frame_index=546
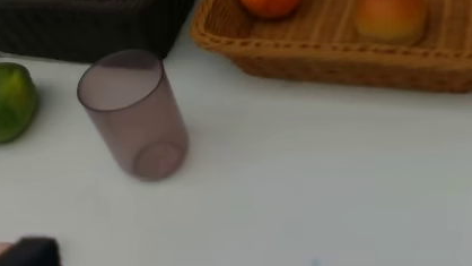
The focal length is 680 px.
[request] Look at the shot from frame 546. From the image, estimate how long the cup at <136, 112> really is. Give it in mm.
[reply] approx. 113 millimeters
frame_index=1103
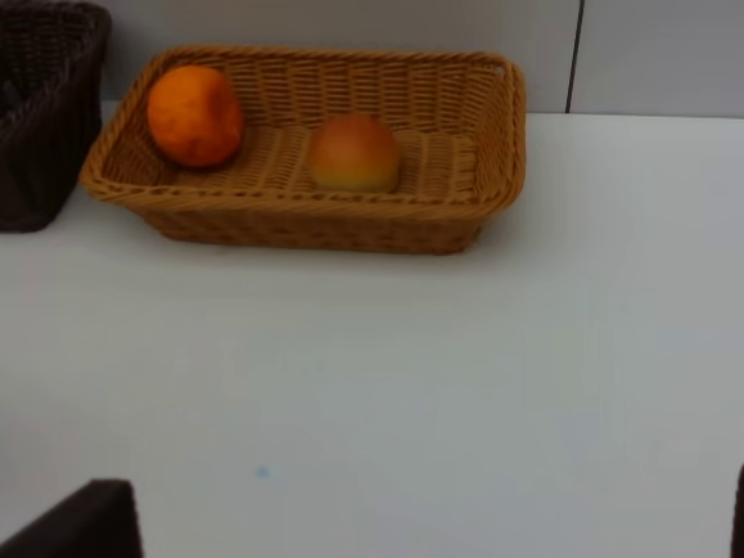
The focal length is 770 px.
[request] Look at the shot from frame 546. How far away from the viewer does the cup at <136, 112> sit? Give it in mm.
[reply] approx. 517 millimeters
